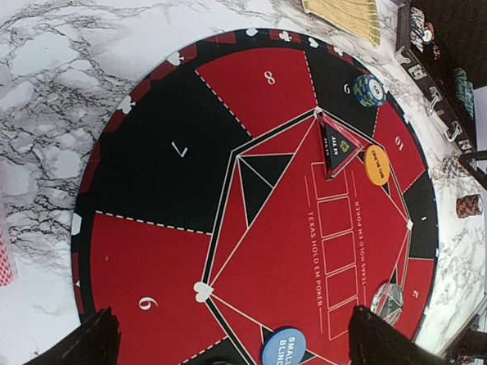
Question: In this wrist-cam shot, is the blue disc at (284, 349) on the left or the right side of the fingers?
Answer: Right

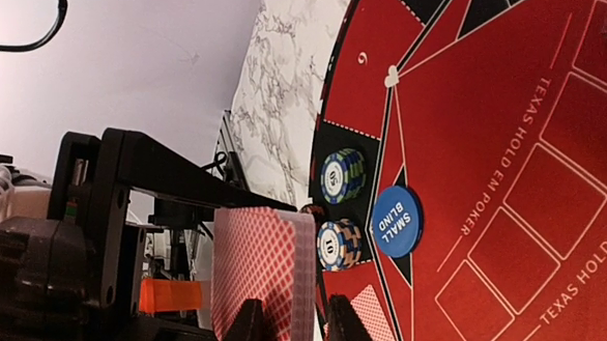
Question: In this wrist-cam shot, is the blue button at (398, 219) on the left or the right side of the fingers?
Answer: Right

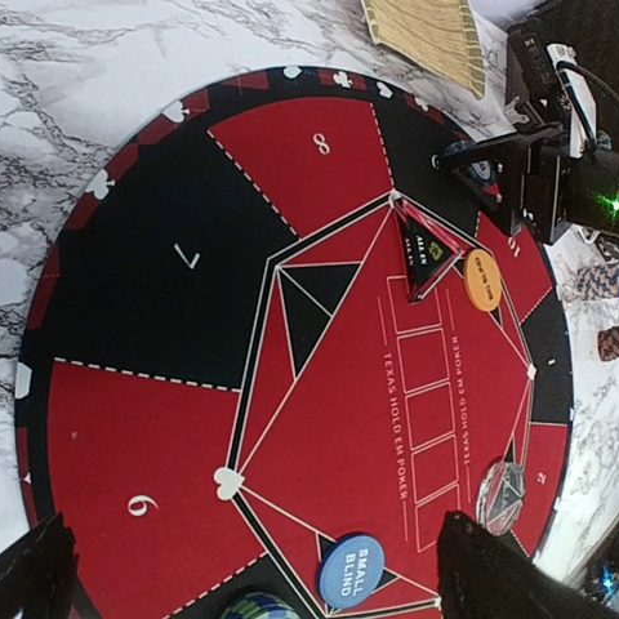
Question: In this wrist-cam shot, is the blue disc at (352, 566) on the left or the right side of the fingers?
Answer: Right

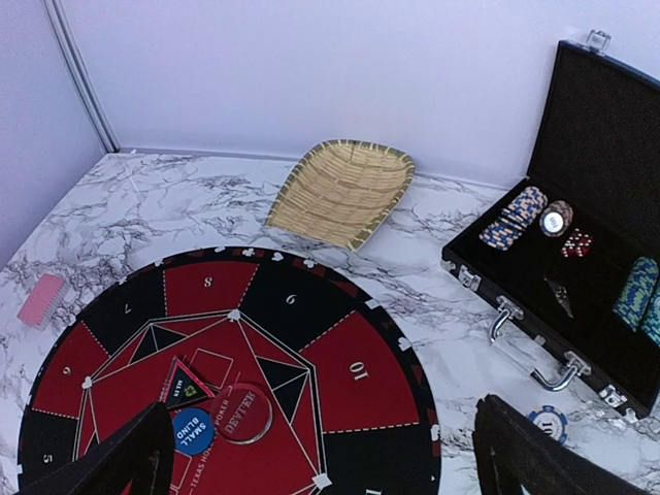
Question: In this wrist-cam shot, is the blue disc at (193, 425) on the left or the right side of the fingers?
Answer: Left

